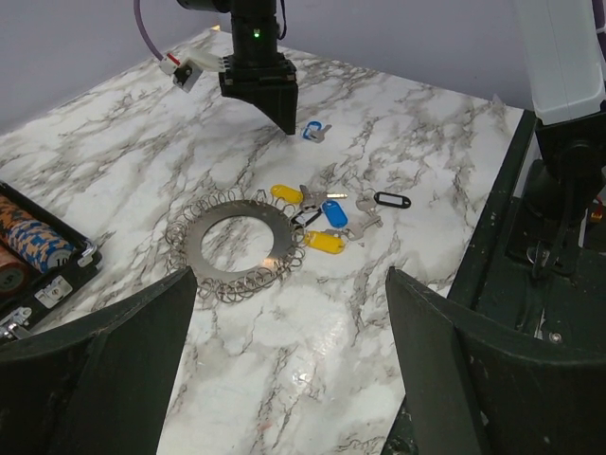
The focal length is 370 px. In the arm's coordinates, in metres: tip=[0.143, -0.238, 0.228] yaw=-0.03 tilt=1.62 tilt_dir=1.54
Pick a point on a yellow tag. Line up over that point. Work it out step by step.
Yellow tag: at (325, 242)
Where the gripper would land: (300, 431)
Error right in the image ≈ 0.027 m
Error up in the image ≈ 0.200 m
Image right, in the arm's axes = (cos(yaw), sin(yaw)) = (cos(-0.03), sin(-0.03)) = (1.000, -0.030)
Image up, in the arm's axes = (-sin(yaw), cos(yaw)) = (0.030, 1.000)
Move = error right * image right + error up * image up = 0.027 * (1.000, -0.030) + 0.200 * (0.030, 1.000) = (0.033, 0.199) m
New position = tip + move = (0.143, -0.238) + (0.033, 0.199) = (0.176, -0.039) m
Length of the move = sqrt(0.033^2 + 0.199^2) = 0.202 m
Lined up before moving (within 0.02 m)? 0.202 >= 0.02, so no
